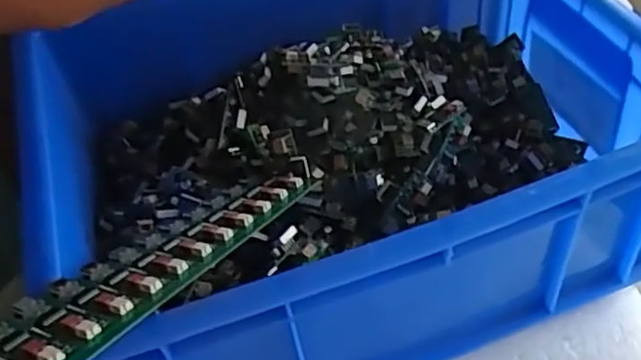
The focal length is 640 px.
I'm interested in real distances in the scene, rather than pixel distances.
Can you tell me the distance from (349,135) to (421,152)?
1.69 inches

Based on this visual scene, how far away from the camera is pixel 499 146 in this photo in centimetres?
38.5

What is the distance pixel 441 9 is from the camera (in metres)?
0.488

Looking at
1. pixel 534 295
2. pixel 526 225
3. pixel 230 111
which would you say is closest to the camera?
pixel 526 225

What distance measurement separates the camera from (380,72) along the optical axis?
387 mm

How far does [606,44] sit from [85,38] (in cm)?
32.3

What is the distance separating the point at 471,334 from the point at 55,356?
8.64 inches

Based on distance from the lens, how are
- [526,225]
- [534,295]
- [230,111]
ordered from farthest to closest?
[230,111], [534,295], [526,225]

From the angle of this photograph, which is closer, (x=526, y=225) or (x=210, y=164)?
(x=526, y=225)

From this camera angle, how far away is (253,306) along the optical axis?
25.3 cm

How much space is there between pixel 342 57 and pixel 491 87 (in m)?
0.107

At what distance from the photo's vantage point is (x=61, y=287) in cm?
26.3

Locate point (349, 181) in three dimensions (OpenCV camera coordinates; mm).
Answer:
(17, 1, 361)

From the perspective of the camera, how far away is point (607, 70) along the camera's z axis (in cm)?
38.0

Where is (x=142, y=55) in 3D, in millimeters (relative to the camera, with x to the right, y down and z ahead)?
(-119, -84, 453)

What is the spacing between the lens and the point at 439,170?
1.197ft

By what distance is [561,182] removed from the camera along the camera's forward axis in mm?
274

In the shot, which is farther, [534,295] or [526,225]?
[534,295]

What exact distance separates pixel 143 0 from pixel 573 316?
1.081 feet

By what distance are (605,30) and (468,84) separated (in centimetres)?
8.7

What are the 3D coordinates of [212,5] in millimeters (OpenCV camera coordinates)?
(-70, -116, 442)

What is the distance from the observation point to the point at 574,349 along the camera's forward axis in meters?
0.348
